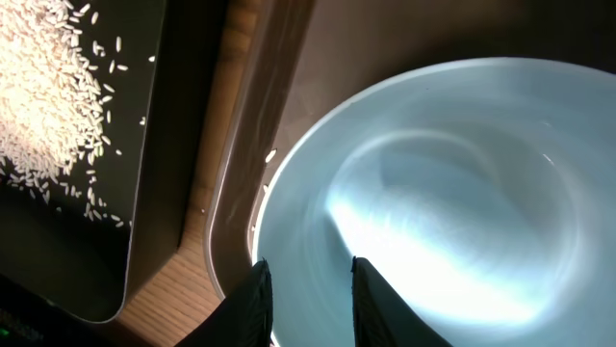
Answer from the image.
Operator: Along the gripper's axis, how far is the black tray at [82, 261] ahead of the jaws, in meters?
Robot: 0.062 meters.
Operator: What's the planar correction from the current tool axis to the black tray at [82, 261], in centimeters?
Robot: 12.3 centimeters to the left; 4.4 centimeters down.
